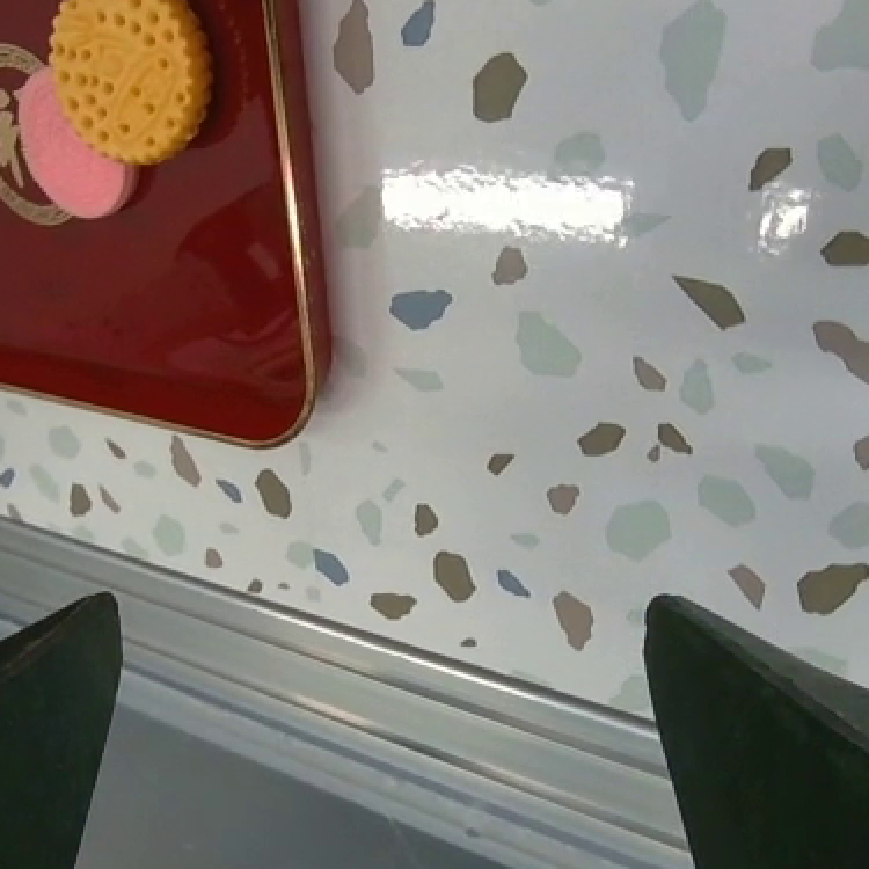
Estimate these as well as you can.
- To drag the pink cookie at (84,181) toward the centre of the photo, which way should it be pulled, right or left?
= right
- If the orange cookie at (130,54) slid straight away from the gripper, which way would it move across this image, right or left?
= left
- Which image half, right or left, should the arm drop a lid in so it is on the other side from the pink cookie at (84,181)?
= right
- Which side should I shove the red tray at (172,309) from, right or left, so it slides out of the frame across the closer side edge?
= right
